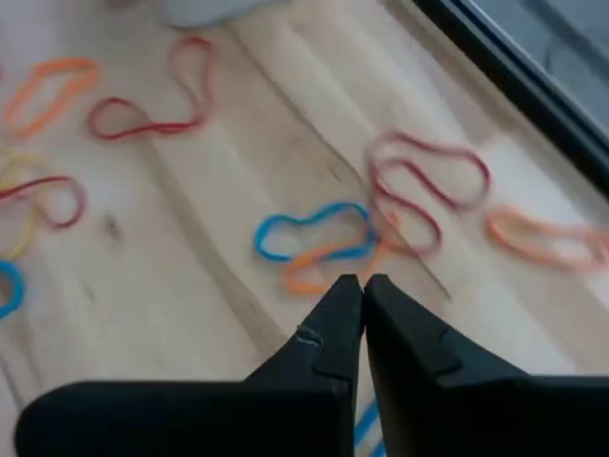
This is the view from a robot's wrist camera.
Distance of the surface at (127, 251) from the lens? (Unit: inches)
It's roughly 10.1 inches from the lens.
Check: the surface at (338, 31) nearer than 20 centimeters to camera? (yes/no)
no
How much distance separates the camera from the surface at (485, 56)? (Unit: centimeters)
Its depth is about 28.9 centimeters.
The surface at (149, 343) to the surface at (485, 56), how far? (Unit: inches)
Around 11.5 inches, point to point.
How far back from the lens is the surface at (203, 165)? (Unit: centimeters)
Roughly 27.5 centimeters.
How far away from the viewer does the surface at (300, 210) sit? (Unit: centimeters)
That's 26.2 centimeters.
